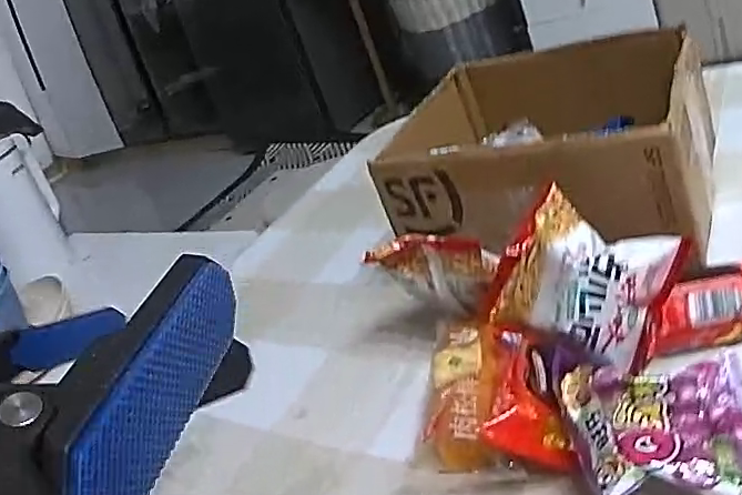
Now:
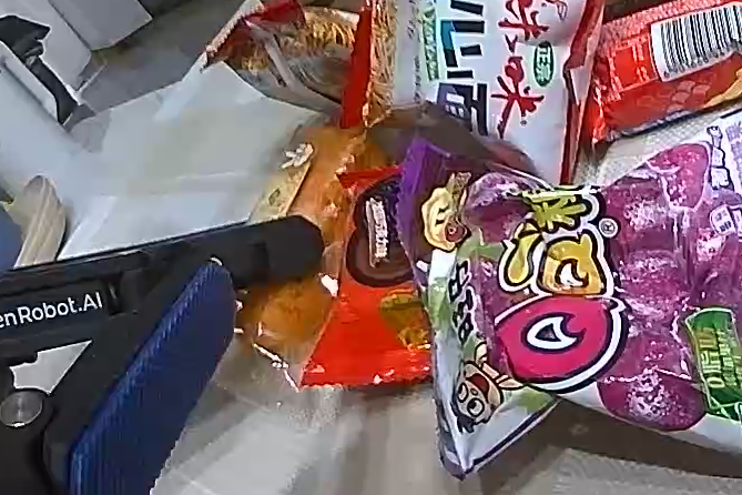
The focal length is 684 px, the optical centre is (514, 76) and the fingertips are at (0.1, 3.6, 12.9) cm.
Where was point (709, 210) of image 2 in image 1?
[718, 394]
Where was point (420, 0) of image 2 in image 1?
[568, 273]
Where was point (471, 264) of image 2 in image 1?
[602, 412]
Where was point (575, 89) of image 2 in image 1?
[648, 324]
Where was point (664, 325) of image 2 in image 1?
[699, 444]
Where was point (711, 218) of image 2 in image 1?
[719, 398]
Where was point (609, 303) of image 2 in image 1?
[670, 432]
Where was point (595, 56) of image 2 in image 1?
[659, 307]
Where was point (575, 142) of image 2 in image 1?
[639, 356]
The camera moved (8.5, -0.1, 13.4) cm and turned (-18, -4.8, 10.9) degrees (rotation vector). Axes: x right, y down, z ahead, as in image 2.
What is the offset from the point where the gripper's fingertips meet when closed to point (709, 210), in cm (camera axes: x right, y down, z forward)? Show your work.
In image 1: (718, 394)
Lens distortion: too large to triangulate
Estimated depth ≈ 13.7 cm
Right of the camera ≈ 4.1 cm
Down from the camera ≈ 2.8 cm
Offset = (right, down, depth) - fingertips = (4.1, 2.8, 13.7) - (0.1, 3.6, 12.9) = (4.0, -0.8, 0.8) cm
Is that point where the fingertips would close? maybe
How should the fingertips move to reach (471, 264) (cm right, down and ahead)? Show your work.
In image 1: (602, 412)
Lens distortion: too large to triangulate
Estimated depth ≈ 14.3 cm
Right of the camera ≈ -0.9 cm
Down from the camera ≈ 4.1 cm
Offset = (right, down, depth) - fingertips = (-0.9, 4.1, 14.3) - (0.1, 3.6, 12.9) = (-1.0, 0.5, 1.4) cm
Is that point where the fingertips would close? maybe
